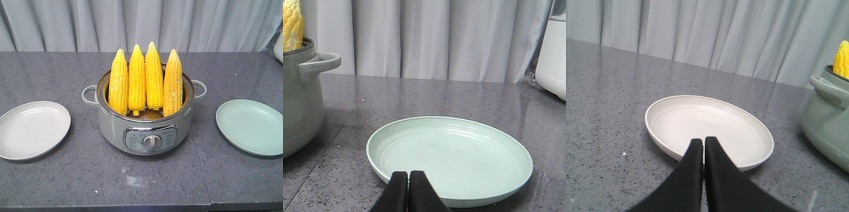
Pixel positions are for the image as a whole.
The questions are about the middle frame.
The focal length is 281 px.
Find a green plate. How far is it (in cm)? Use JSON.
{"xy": [455, 159], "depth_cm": 36.4}
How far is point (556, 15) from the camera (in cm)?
64.9
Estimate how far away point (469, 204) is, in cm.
26.6
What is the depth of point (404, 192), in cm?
9.6
